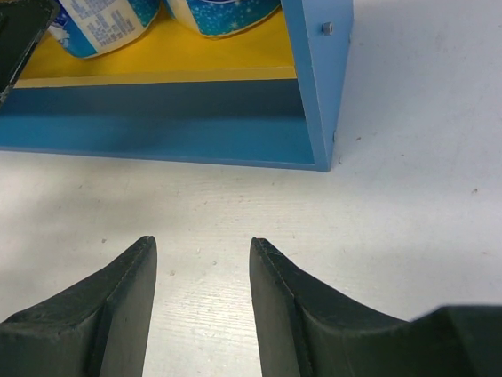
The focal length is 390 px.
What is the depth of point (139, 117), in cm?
47.0
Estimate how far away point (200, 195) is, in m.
0.40
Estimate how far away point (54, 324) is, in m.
0.07
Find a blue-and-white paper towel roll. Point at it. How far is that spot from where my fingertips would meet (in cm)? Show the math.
Where the fingertips would meet: at (201, 243), depth ≈ 14.9 cm
Blue-and-white paper towel roll: at (219, 9), depth ≈ 25.8 cm
Forward = object depth − fingertip depth = 25.8 − 14.9 = 10.9 cm
Right of the fingertips ≈ 0.9 cm
Down from the fingertips ≈ -14.4 cm
Distance = √(forward² + right² + down²) = √(10.9² + 0.9² + (-14.4)²) = 18.1 cm
